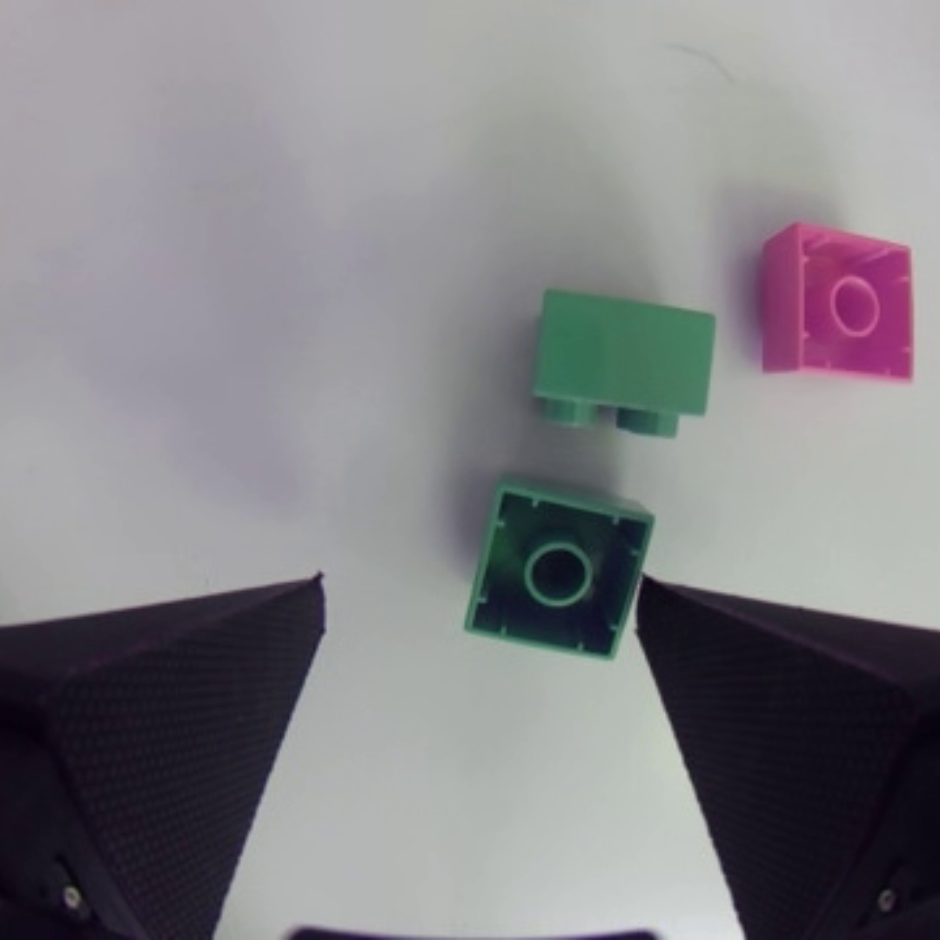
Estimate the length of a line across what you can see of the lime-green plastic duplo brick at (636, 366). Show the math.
True size: about 3.0 cm
Opposite edges: (539, 354), (708, 376)
Apparent size = sqrt((708 - 539)^2 + (376 - 354)^2) = 170 px
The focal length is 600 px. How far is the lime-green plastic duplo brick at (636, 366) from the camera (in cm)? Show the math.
Distance from the camera = focal length * true size / apparent size = 600 * 3.0 / 170 = 10.6 cm
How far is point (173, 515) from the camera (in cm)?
14.0
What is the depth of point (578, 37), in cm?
12.6
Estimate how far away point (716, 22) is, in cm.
12.3
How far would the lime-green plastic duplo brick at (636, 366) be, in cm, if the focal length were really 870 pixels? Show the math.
Distance from the camera = focal length * true size / apparent size = 870 * 3.0 / 170 = 15.4 cm
